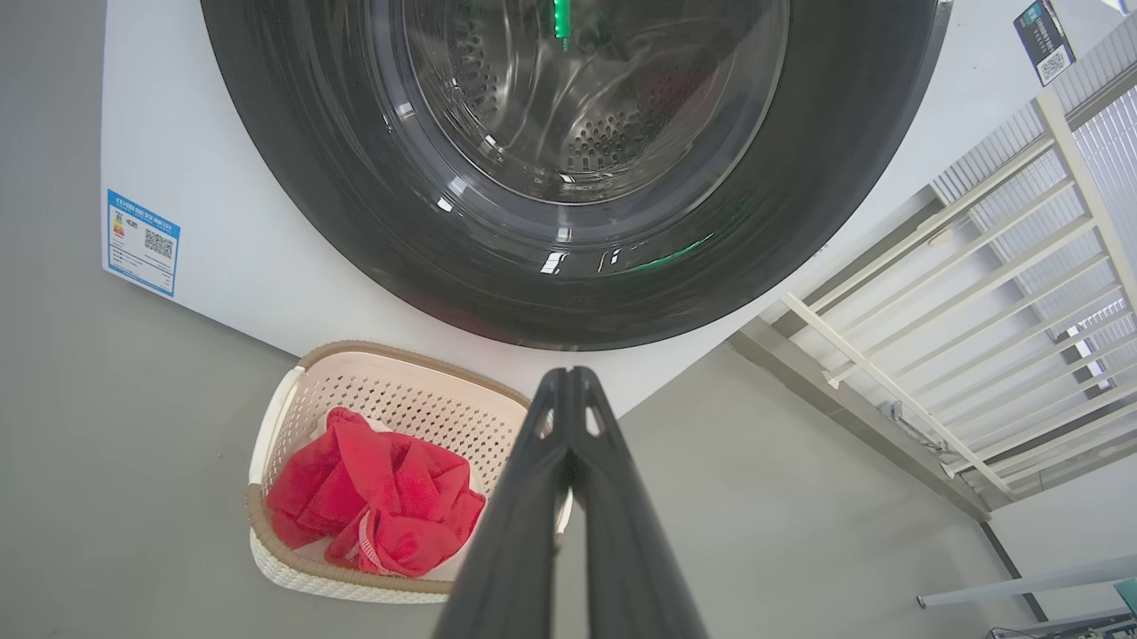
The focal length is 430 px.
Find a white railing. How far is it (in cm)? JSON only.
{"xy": [977, 294], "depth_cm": 143.5}
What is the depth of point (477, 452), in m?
0.572
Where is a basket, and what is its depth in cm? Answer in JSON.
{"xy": [391, 390], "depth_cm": 48.8}
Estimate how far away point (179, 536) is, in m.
0.354
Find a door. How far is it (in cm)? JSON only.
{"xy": [400, 239], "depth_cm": 39.2}
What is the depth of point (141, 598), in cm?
31.9
